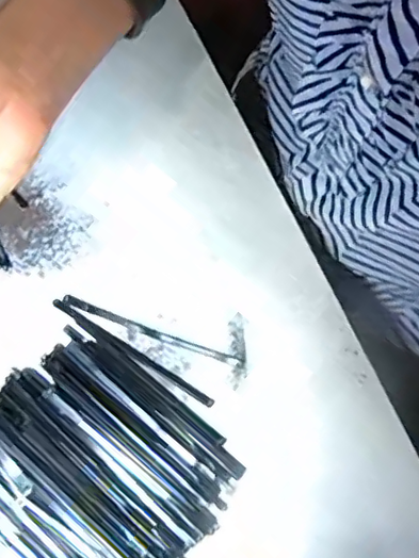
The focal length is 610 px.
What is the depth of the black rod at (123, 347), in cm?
32.0
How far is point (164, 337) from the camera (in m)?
0.321
